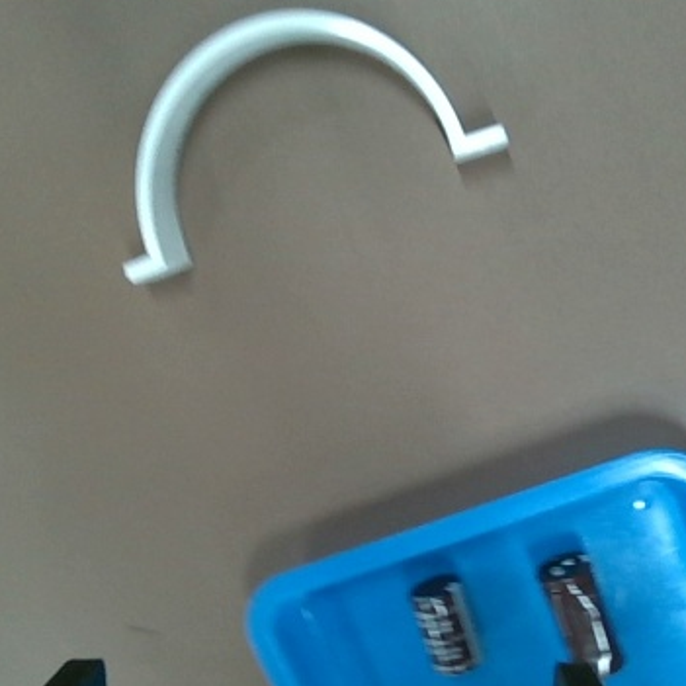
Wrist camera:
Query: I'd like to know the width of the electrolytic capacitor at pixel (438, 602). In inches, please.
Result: 1 in.
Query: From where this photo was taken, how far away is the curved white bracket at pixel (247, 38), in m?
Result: 0.35 m.
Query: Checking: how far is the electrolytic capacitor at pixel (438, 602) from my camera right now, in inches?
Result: 16 in.
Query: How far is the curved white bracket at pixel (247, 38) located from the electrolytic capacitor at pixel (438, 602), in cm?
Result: 29 cm.
